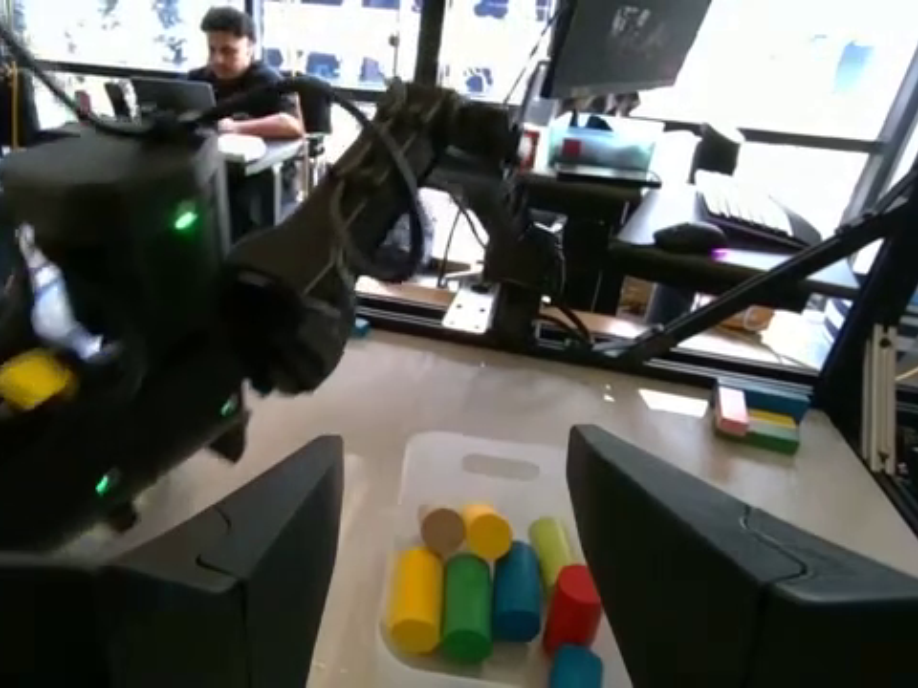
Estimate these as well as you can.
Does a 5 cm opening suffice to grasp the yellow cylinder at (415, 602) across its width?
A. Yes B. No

A. Yes

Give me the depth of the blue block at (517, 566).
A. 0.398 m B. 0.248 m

A. 0.398 m

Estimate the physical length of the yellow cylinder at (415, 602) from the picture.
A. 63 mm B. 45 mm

A. 63 mm

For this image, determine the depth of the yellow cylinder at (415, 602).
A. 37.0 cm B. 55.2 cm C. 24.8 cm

A. 37.0 cm

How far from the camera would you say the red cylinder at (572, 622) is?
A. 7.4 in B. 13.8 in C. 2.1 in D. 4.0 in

B. 13.8 in

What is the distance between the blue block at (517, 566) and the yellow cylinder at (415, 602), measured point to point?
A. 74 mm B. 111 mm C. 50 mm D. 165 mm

A. 74 mm

